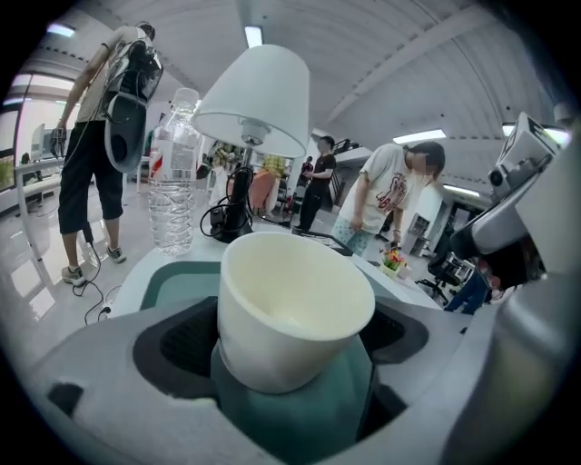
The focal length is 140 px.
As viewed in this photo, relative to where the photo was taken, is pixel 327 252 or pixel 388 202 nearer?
pixel 327 252

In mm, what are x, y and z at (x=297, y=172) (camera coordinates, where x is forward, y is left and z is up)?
(3272, -168, 1494)

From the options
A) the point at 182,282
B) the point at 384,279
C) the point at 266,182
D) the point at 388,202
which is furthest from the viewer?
the point at 266,182

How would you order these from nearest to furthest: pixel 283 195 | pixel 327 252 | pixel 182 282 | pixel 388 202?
pixel 327 252, pixel 182 282, pixel 388 202, pixel 283 195

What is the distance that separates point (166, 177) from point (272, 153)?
0.199m

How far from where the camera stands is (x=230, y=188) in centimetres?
204.9

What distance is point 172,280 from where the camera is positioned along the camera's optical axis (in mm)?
128

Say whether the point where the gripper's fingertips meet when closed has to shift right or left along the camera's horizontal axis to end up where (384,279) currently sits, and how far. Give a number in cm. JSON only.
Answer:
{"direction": "right", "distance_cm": 21.9}

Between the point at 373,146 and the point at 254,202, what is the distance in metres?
4.068

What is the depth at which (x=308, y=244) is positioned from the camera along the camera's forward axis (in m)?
0.110

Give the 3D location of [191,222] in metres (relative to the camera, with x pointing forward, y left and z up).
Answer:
(0.173, 0.144, 0.014)

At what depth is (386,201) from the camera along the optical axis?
0.889 m

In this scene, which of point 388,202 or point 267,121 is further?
point 388,202

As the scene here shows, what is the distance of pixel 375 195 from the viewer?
903 mm

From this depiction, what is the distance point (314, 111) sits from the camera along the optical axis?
283.7 cm

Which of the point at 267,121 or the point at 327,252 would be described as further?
the point at 267,121

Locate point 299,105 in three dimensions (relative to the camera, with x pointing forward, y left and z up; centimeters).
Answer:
(16.8, -1.3, 19.5)

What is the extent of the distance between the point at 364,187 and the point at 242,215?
93.9cm

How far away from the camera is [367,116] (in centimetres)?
229.8

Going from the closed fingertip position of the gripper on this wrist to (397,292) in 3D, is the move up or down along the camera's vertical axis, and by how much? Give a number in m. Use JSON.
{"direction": "down", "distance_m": 0.079}

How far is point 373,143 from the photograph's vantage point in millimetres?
3276

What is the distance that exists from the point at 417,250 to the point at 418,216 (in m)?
1.083

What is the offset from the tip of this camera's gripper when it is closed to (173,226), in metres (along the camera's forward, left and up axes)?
(0.033, 0.156, 0.060)

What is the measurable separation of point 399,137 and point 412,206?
2399 mm

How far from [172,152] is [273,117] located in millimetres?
125

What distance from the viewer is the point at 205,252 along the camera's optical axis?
19.6 cm

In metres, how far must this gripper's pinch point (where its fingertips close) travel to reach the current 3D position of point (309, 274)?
0.019
